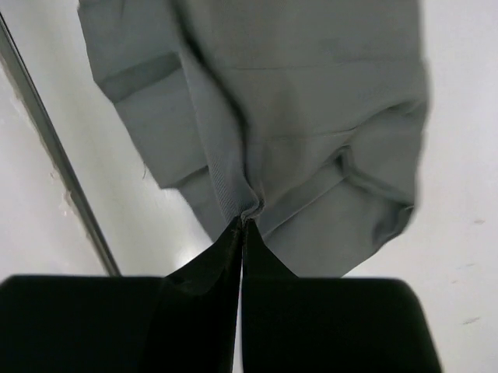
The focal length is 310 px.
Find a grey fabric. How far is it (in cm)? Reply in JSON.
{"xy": [278, 110], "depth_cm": 23.0}
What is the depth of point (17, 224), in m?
0.272
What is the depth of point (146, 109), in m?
0.238
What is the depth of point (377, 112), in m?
0.236
